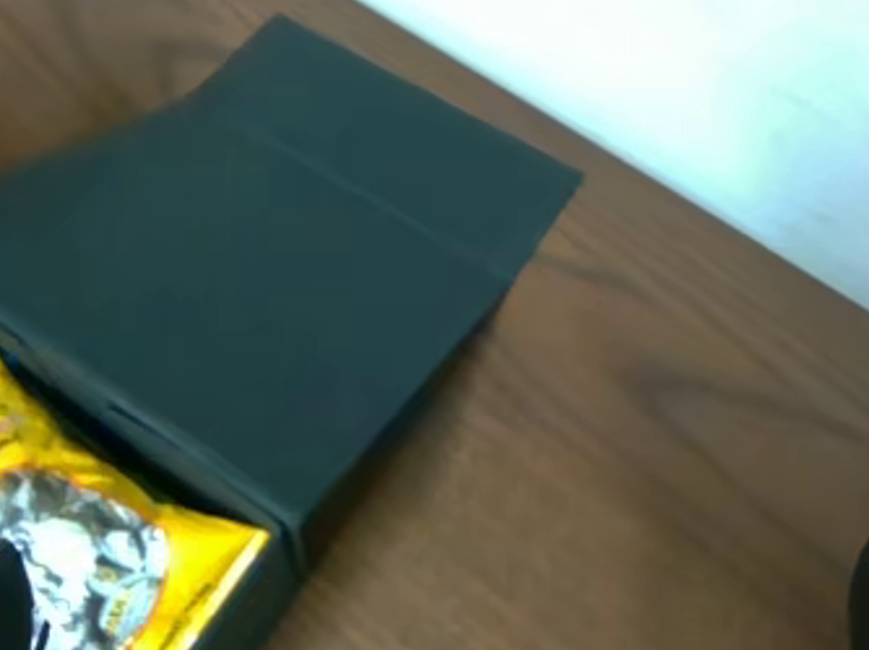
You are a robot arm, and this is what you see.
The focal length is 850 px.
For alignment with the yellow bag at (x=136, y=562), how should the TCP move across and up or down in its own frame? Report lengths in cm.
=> It's 9.9 centimetres to the left and 12.8 centimetres down.
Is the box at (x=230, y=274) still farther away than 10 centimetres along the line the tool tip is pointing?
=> Yep
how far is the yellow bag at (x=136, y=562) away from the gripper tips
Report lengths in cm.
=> Roughly 22.0 centimetres.
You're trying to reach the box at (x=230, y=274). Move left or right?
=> Easy: left.
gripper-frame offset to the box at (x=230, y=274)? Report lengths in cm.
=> Measured from the fingertips in the end effector's frame, the box at (x=230, y=274) lies 8.3 centimetres to the left, 6.6 centimetres down and 25.0 centimetres forward.
